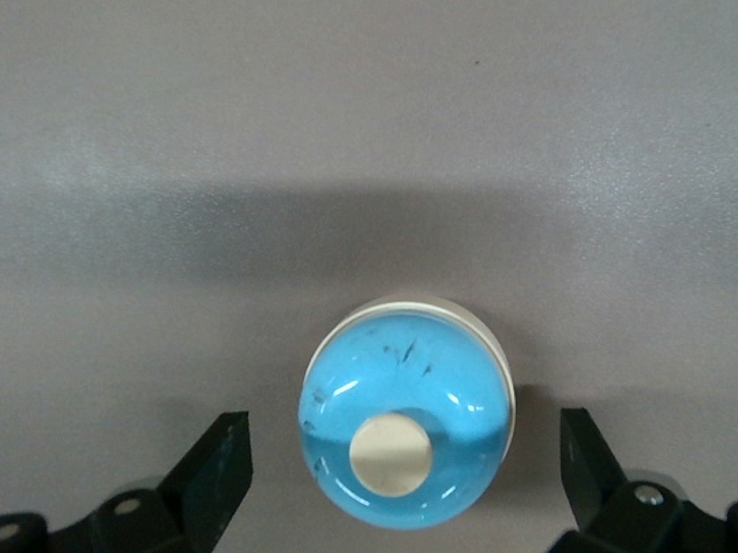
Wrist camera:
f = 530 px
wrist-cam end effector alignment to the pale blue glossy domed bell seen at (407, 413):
right by 0 cm, then up by 2 cm
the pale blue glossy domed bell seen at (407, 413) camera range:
13 cm
